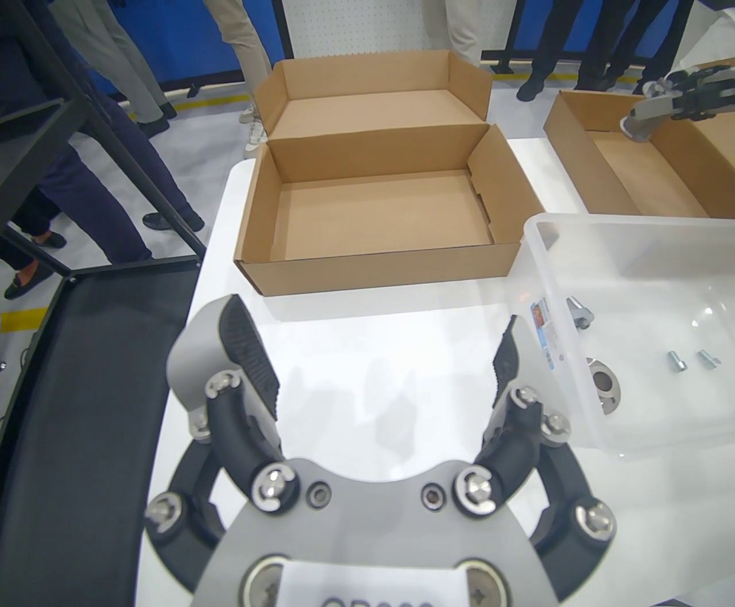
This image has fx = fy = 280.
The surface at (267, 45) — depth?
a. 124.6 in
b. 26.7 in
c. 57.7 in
c. 57.7 in
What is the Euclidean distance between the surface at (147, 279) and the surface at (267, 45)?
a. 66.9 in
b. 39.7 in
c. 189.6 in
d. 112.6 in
a. 66.9 in
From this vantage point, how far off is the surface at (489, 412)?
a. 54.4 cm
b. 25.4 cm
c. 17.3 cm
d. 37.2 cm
b. 25.4 cm
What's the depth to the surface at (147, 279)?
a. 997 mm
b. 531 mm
b. 531 mm
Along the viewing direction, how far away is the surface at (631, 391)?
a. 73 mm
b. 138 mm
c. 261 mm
c. 261 mm
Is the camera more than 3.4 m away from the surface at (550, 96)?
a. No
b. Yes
a. No
